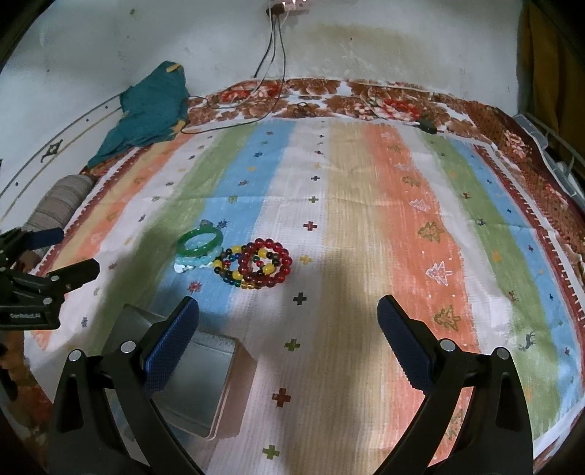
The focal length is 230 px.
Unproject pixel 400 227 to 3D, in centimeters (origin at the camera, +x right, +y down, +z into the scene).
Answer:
(16.3, -1.7, 31.3)

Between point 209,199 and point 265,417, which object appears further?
point 209,199

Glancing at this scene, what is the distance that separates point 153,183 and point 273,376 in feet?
1.636

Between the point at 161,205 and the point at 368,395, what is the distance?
46.9 centimetres

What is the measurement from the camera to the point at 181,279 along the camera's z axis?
0.284 m

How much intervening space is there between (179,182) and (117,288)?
0.275 meters

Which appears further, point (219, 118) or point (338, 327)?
point (219, 118)

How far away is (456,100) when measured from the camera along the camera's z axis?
640 mm

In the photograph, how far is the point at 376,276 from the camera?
0.265 meters

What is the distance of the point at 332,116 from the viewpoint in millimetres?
645

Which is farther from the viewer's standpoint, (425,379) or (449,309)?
(449,309)

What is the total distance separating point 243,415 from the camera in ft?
0.531

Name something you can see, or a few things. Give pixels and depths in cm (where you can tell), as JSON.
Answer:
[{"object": "open grey metal tin", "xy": [205, 380], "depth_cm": 13.6}, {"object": "green bangle", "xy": [201, 241]}, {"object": "striped cloth", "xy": [366, 219], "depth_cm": 32.7}]

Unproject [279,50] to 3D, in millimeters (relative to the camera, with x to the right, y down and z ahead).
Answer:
(-54, -795, 706)

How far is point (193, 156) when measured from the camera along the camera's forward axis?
0.532 m

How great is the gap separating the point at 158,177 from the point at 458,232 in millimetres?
654

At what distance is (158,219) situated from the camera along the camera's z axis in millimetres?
372

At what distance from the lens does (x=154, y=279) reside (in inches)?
11.12
